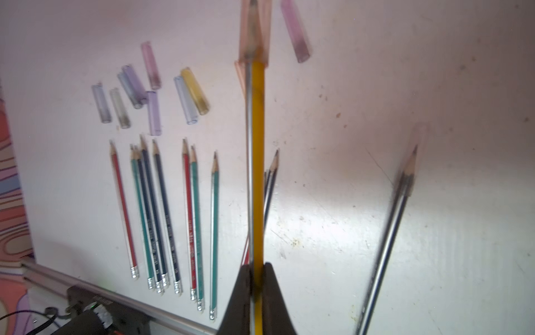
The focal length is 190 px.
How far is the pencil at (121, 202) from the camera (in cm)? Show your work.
Real size ≈ 18.5 cm
Edges: (111, 141), (135, 279)
Apparent size = √((135 - 111)² + (279 - 141)²) = 140 px
Depth = focal length · real size / apparent size = 190 · 18.5 / 140 = 25.1 cm
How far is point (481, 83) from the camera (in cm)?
12.0
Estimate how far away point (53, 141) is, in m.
0.314
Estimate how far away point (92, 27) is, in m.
0.249
